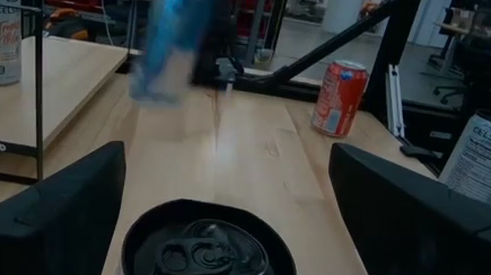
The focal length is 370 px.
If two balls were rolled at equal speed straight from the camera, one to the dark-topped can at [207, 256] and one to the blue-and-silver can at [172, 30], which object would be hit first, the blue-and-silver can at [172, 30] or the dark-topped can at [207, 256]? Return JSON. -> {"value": "the dark-topped can"}
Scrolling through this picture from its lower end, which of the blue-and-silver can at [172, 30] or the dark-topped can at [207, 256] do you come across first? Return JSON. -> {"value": "the dark-topped can"}
